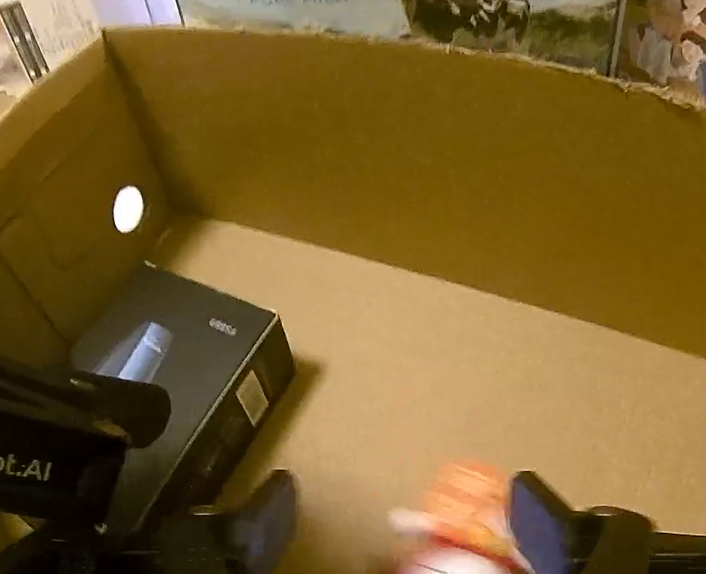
From the camera, point [266, 235] is more distant than point [196, 455] by 0.115 meters.
Comparing how far point [2, 485] and point [705, 481] are from the camera, the farther is point [705, 481].
Looking at point [191, 163] and point [285, 81], the camera sits closer to point [285, 81].
